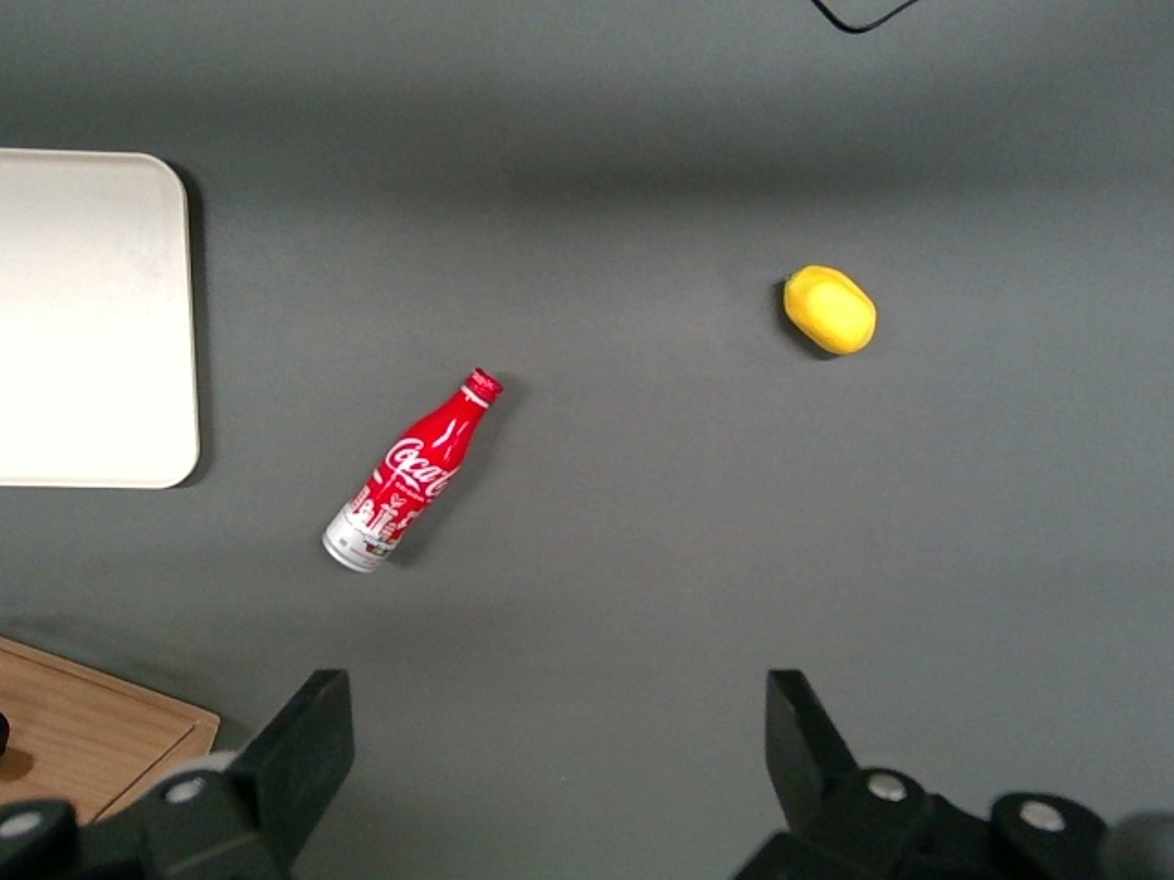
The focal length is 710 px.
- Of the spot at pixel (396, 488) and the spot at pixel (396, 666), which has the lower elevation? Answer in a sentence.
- The spot at pixel (396, 666) is lower.
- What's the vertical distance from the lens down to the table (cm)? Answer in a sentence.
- It's 59.3 cm up.
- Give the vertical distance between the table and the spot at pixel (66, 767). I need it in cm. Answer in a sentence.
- Its height is 9.8 cm.
